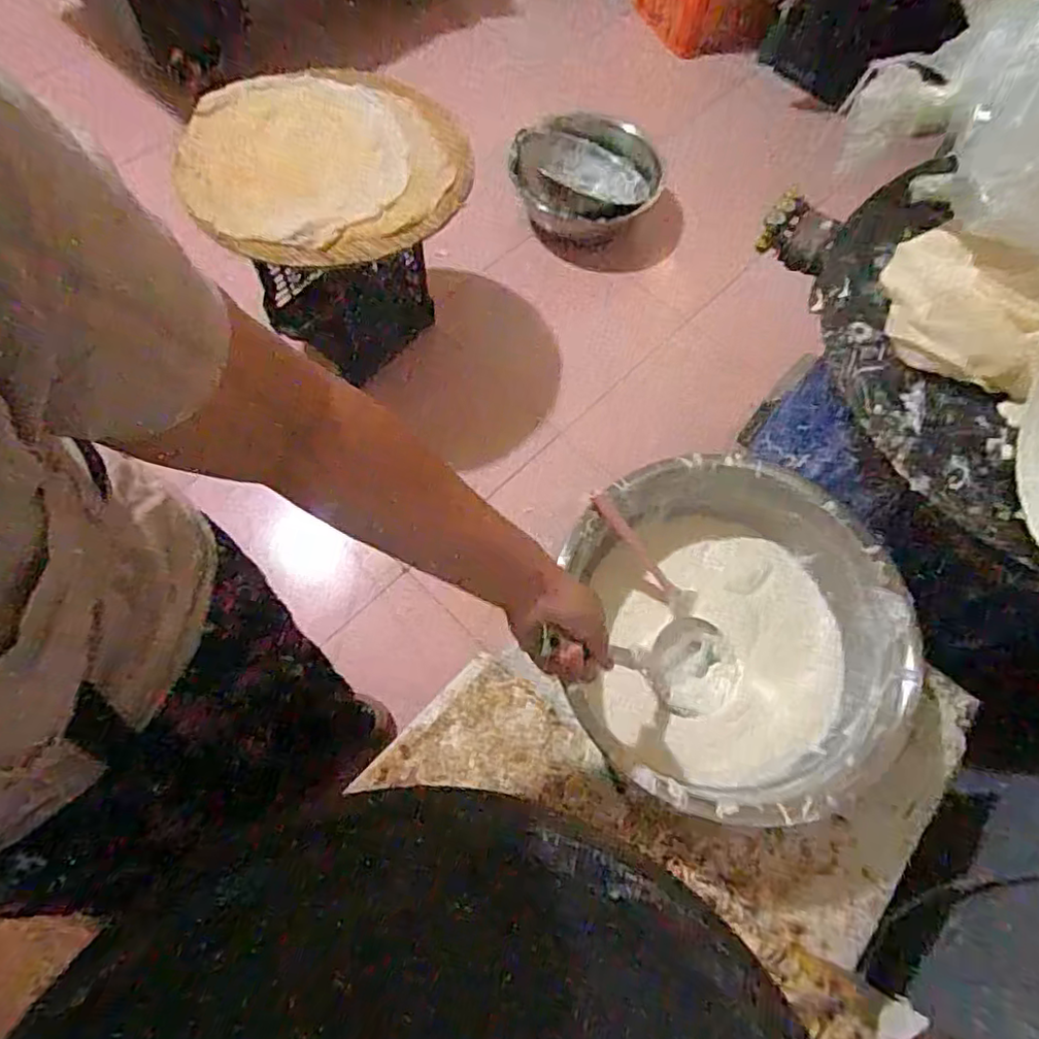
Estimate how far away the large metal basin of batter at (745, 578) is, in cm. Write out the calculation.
Endpoints: (740, 454), (740, 827)
Actual size ≈ 42.8 cm
Size in pixels = 827 - 454 = 373 px
Focal length ≈ 640 px
Depth = focal length · actual size / size in pixels = 640 · 42.8 / 373 = 73.4 cm
